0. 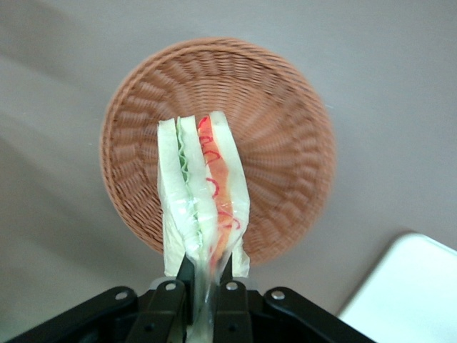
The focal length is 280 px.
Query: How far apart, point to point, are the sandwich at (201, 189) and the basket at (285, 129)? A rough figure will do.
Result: Roughly 24 centimetres.
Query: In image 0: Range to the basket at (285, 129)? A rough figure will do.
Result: Roughly 37 centimetres.
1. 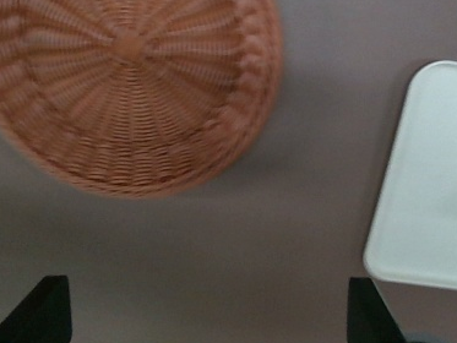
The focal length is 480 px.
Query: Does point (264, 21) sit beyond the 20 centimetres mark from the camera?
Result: Yes.
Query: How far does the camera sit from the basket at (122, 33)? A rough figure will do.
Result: Roughly 46 centimetres.
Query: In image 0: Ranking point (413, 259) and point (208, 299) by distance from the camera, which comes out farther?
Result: Point (413, 259).
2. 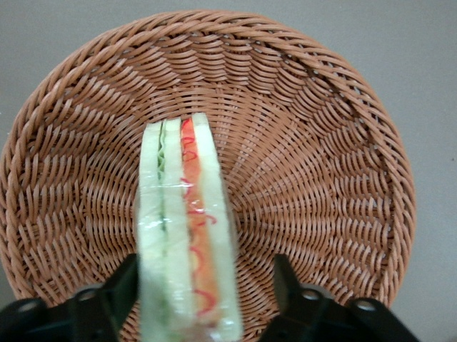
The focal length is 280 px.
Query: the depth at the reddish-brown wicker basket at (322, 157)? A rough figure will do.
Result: Roughly 23 centimetres.
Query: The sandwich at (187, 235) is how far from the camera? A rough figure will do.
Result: Roughly 15 centimetres.
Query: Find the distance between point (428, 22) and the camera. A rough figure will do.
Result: Roughly 23 centimetres.
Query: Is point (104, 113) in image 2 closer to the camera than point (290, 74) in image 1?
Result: Yes.
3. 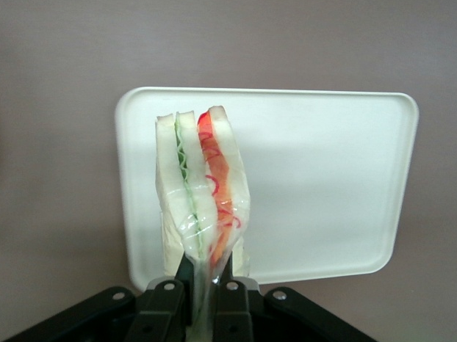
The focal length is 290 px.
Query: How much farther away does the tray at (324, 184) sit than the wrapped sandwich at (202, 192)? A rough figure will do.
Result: Roughly 24 centimetres.
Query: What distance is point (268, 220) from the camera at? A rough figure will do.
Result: Roughly 39 centimetres.
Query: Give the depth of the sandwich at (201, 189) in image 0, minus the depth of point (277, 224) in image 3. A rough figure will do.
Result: -24 centimetres.
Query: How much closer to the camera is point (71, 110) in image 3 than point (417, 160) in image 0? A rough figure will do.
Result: 6 centimetres.
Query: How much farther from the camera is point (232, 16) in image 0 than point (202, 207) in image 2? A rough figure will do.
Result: 19 centimetres.
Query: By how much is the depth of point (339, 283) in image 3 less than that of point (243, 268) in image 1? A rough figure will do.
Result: 15 centimetres.
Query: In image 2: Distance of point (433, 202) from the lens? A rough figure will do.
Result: Roughly 25 centimetres.
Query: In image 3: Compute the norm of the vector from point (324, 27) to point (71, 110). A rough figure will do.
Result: Roughly 31 centimetres.
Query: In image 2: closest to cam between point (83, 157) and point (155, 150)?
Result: Point (155, 150).
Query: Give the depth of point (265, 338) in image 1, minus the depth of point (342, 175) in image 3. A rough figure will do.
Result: 24 centimetres.
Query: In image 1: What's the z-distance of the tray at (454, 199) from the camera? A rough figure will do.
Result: Roughly 53 centimetres.
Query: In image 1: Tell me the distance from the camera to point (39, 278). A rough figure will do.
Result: Roughly 60 centimetres.
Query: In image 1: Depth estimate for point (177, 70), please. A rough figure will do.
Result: Roughly 48 centimetres.
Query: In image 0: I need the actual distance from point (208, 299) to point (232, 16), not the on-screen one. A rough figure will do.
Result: Roughly 34 centimetres.
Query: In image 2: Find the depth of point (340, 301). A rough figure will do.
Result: Roughly 22 centimetres.
